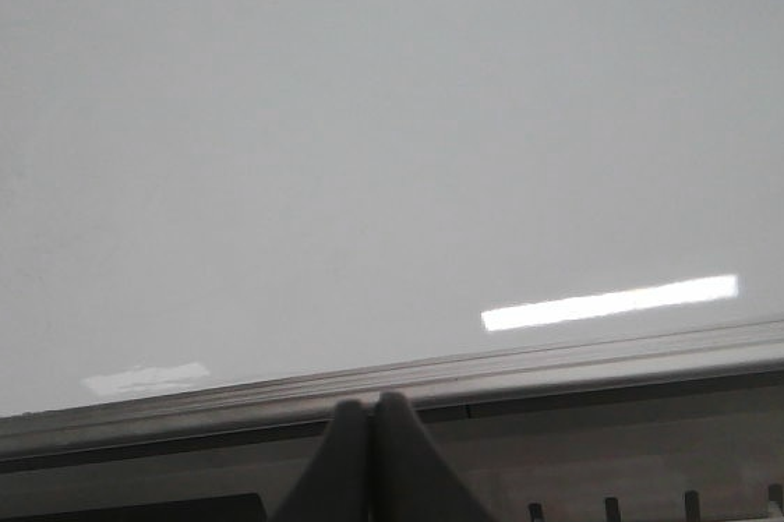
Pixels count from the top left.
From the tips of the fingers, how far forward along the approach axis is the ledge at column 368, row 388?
The ledge at column 368, row 388: 17.1 cm.
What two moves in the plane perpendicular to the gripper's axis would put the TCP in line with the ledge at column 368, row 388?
You'd move 0.1 cm to the left and 9.1 cm down.
